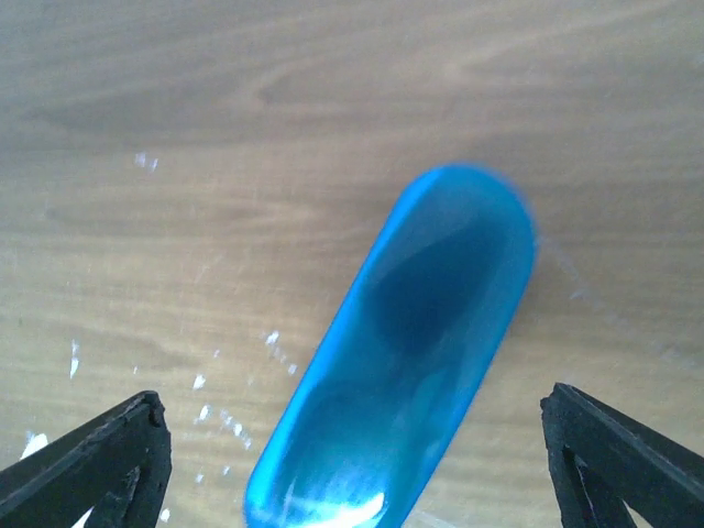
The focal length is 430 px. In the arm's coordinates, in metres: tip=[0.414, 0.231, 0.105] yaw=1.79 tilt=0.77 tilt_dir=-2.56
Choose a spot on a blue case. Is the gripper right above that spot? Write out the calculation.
Blue case: at (377, 407)
Going straight down, the gripper lands at: (404, 402)
Error right in the picture ≈ -0.008 m
Error up in the picture ≈ -0.001 m
Picture right, in the arm's axes = (cos(yaw), sin(yaw)) = (cos(1.79), sin(1.79)) = (-0.217, 0.976)
Picture up, in the arm's axes = (-sin(yaw), cos(yaw)) = (-0.976, -0.217)
Move = error right × picture right + error up × picture up = -0.008 × (-0.217, 0.976) + (-0.001) × (-0.976, -0.217) = (0.003, -0.008) m
Goal = tip + move = (0.414, 0.231) + (0.003, -0.008) = (0.417, 0.223) m
Distance to move = √(0.003² + (-0.008)²) = 0.009 m
Lined up (within 0.02 m)? 0.009 < 0.02, so yes
